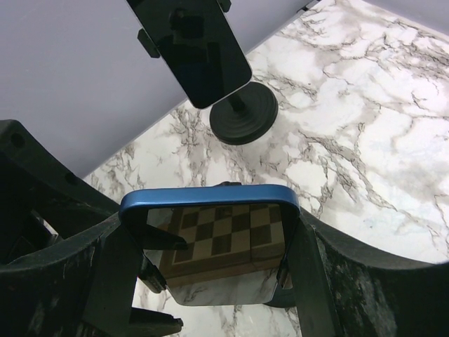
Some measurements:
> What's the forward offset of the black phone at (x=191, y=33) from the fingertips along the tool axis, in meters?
~0.181 m
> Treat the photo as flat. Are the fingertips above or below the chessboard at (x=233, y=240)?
above
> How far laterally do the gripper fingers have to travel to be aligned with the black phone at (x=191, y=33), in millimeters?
left by 25 mm
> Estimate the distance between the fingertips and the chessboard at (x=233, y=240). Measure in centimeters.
~3.1 cm
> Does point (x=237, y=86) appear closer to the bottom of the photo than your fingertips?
no
